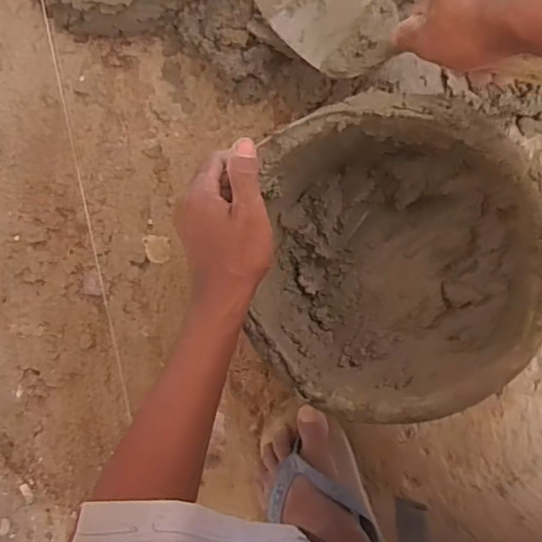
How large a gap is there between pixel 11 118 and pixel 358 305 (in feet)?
1.449

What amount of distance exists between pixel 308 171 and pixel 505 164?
6.51 inches

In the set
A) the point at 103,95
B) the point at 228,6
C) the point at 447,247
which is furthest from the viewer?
the point at 103,95

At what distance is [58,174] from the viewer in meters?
0.651

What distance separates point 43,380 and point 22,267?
0.442ft

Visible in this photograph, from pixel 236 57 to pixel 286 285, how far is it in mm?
240

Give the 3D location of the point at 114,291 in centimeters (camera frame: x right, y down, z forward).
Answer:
(-17.9, 2.3, 65.6)

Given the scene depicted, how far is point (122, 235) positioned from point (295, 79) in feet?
0.836

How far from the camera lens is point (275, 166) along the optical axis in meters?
0.475

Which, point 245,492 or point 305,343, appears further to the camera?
point 245,492

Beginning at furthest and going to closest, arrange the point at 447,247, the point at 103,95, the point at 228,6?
the point at 103,95
the point at 228,6
the point at 447,247

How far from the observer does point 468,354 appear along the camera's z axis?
0.472 meters

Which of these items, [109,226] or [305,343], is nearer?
[305,343]

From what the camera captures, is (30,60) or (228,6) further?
(30,60)

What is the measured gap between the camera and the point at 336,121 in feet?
1.495

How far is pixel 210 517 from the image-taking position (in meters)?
0.272

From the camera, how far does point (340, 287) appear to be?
21.17 inches

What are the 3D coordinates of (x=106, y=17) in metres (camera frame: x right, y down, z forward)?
(-0.172, -0.264, 0.598)

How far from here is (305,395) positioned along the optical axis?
1.526 ft

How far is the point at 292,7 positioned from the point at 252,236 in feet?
0.873

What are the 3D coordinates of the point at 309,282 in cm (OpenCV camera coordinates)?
(3.6, 1.1, 54.0)

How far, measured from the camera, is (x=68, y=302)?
661 millimetres

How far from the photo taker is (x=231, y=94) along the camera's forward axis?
0.614m
